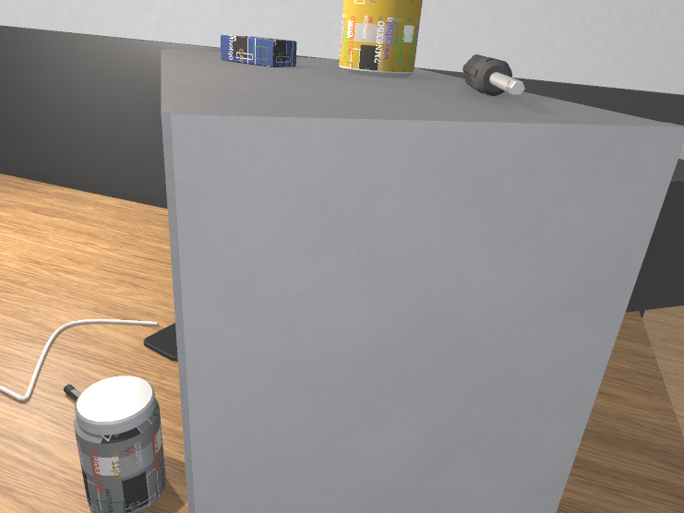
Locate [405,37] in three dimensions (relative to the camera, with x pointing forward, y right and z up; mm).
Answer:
(419, 52, 179)

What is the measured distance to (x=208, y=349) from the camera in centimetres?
24.2

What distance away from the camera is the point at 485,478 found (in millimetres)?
351

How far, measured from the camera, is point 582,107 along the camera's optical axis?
0.33 metres

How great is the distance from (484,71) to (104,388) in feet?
1.39

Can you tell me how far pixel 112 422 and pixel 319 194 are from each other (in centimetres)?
33.1

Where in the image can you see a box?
(258, 51)

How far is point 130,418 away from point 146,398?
26mm

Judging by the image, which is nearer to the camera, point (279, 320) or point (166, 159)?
point (166, 159)

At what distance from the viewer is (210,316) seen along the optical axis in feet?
0.77

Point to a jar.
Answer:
[120, 446]

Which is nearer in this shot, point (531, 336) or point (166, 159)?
point (166, 159)

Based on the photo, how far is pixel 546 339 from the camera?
0.31 meters

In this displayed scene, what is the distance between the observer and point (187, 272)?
8.79 inches

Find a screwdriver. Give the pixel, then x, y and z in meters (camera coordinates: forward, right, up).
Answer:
[490, 75], at (0.339, 0.098, 0.120)

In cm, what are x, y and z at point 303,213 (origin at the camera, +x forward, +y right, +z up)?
(22.8, -1.7, 1.9)

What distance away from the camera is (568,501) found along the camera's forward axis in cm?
54.5

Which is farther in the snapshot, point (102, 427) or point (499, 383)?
point (102, 427)

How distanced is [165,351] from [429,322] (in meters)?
0.54

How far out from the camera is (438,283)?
268mm
